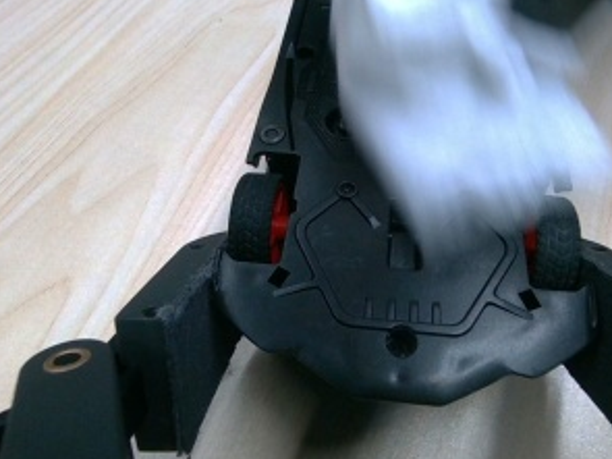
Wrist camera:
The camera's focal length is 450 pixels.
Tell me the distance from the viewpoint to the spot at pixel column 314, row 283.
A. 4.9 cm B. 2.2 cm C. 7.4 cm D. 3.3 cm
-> C
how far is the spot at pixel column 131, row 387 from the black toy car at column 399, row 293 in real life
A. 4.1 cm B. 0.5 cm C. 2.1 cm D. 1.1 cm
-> A
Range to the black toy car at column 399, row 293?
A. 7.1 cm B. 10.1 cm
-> A
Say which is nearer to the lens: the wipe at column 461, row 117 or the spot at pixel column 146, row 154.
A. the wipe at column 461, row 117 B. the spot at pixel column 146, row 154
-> A
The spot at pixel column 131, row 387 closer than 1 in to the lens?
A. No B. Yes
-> A
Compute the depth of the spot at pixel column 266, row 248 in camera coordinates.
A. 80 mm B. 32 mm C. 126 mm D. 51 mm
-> A
